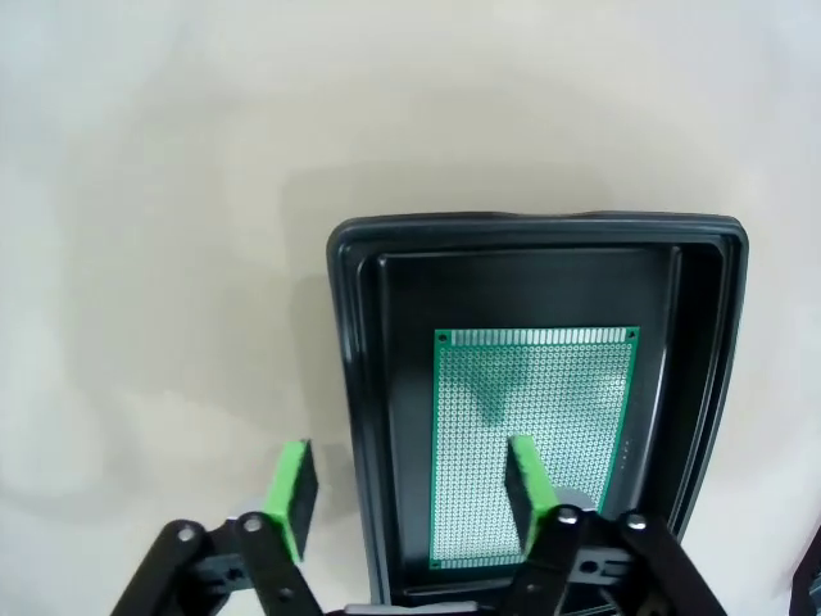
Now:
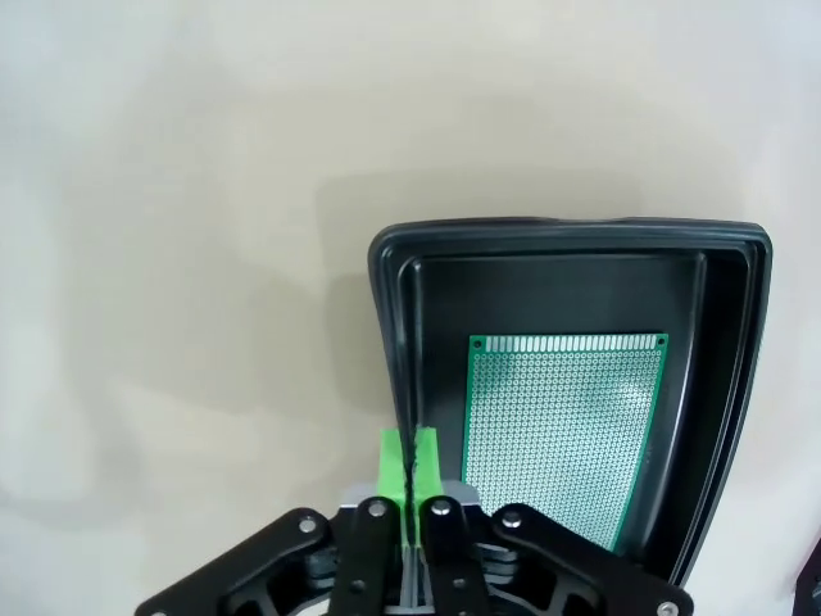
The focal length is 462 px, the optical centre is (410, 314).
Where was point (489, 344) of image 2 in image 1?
[454, 338]
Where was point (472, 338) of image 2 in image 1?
[437, 332]
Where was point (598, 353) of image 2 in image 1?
[566, 346]
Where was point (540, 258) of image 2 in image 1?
[504, 250]
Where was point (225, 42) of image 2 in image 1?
[190, 47]
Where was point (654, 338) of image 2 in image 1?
[624, 331]
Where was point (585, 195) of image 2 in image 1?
[550, 185]
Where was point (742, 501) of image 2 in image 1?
[728, 495]
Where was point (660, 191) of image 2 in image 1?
[629, 180]
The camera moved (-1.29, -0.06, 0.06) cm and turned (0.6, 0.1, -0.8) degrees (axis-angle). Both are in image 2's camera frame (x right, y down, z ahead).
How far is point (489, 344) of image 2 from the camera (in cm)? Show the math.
Match in image 1: (454, 338)
Lens distortion: small
Without the rotation = (454, 338) rotated by (-0.6, -0.1, 0.8) degrees = (453, 343)
Shift in x = 453 − 489 = -36 px
Pixels from centre = 453 − 410 = 43 px
Depth = (focal length × move right − pixels from centre × move ahead) / shift = (462 × (-1.29) − 43 × 0.06) / (-36) = (-595.98 − 2.58) / (-36) = -598.56 / (-36) = 16.6 cm
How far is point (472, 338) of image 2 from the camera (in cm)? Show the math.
Match in image 1: (437, 332)
Lens distortion: small
Without the rotation = (437, 332) rotated by (-0.6, -0.1, 0.8) degrees = (436, 337)
Shift in x = 436 − 472 = -36 px
Pixels from centre = 436 − 410 = 26 px
Depth = (focal length × move right − pixels from centre × move ahead) / shift = (462 × (-1.29) − 26 × 0.06) / (-36) = (-595.98 − 1.56) / (-36) = -597.54 / (-36) = 16.6 cm
